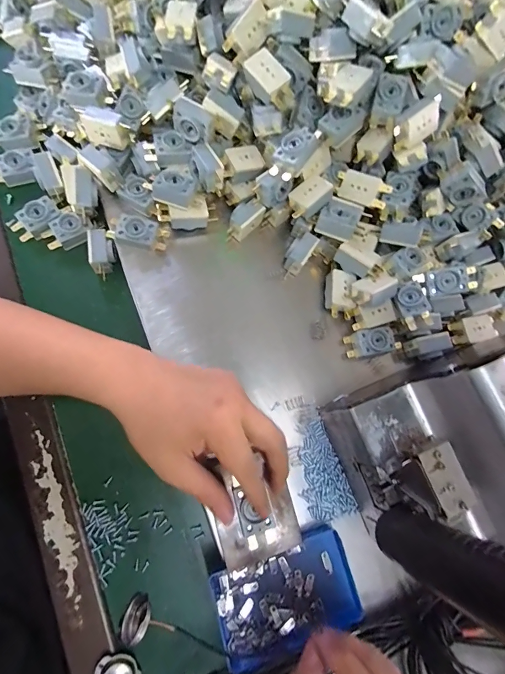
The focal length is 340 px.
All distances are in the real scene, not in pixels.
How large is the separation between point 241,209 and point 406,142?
16.8cm

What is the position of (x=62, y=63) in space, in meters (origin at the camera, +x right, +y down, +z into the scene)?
(-0.206, -0.296, 0.369)

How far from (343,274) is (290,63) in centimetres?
20.2

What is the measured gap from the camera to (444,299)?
0.356 metres

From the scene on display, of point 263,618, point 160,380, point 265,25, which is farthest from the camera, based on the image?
point 265,25

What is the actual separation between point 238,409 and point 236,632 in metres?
0.188

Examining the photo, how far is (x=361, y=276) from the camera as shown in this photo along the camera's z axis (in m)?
0.342

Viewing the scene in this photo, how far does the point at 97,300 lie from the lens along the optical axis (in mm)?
354

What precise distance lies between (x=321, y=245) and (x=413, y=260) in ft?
0.310

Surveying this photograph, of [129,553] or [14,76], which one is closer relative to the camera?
[129,553]

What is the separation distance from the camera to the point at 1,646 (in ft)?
0.876

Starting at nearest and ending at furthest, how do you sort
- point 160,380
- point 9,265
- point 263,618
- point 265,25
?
point 160,380, point 263,618, point 265,25, point 9,265

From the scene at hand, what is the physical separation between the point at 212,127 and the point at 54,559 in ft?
1.350

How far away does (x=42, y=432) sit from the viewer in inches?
12.32

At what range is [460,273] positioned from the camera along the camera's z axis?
336mm

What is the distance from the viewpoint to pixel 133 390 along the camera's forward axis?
0.785 ft

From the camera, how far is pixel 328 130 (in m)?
0.320

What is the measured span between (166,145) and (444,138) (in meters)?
0.271

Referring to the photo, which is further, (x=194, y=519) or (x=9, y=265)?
(x=9, y=265)

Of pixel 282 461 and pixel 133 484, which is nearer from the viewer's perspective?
pixel 282 461

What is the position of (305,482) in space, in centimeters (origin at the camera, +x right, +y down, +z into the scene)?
(4.8, 13.4, 31.3)

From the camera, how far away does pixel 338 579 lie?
0.290 metres

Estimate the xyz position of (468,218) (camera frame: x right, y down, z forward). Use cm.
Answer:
(22.8, -12.6, 36.1)
